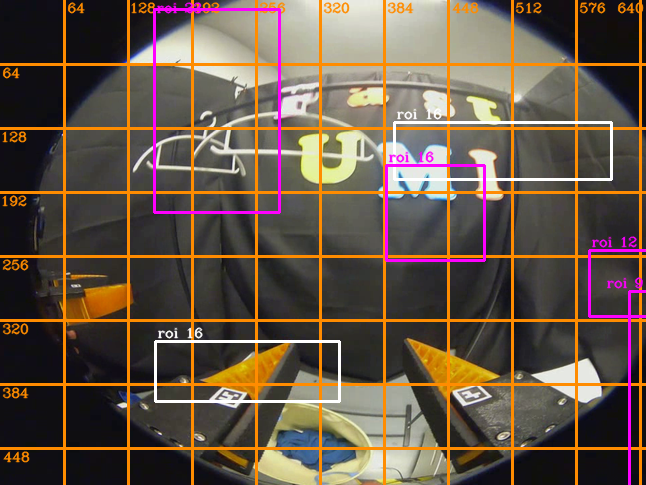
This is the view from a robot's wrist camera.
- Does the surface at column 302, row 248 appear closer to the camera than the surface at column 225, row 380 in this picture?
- No.
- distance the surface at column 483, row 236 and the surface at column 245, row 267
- 125.4 centimeters.
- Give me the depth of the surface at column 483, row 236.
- 82.0 centimeters.
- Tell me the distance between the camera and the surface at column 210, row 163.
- 112.0 centimeters.
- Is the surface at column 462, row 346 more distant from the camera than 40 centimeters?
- Yes.
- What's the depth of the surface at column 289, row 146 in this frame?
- 109.3 centimeters.
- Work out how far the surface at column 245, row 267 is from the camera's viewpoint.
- 114.6 centimeters.
